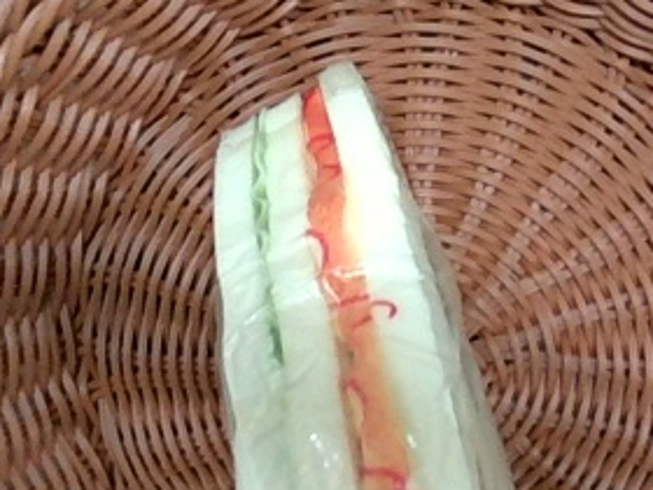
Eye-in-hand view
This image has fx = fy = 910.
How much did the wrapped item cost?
Can't tell from the photo.
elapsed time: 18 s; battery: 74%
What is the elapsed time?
18 s
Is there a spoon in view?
No, there is no spoon in view.
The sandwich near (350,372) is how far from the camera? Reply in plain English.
The z-distance from the camera to the sandwich near (350,372) is 19.0 centimeters.
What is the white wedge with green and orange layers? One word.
Sandwich
